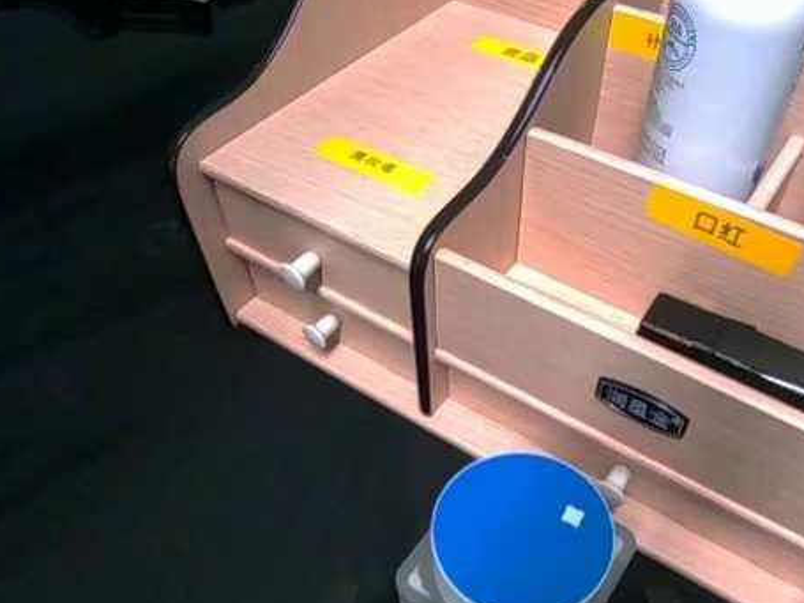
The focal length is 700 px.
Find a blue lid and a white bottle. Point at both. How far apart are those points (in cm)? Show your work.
Blue lid: at (520, 524), depth ≈ 20.3 cm
White bottle: at (744, 20), depth ≈ 18.9 cm
Difference in the image plane ≈ 15.3 cm
Depth difference = 20.3 - 18.9 = 1.4 cm
Total distance = √(difference in the image plane² + depth difference²) = √(15.3² + 1.4²) = 15.4 cm
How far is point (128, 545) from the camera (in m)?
0.256
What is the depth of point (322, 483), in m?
0.271
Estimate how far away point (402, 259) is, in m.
0.233
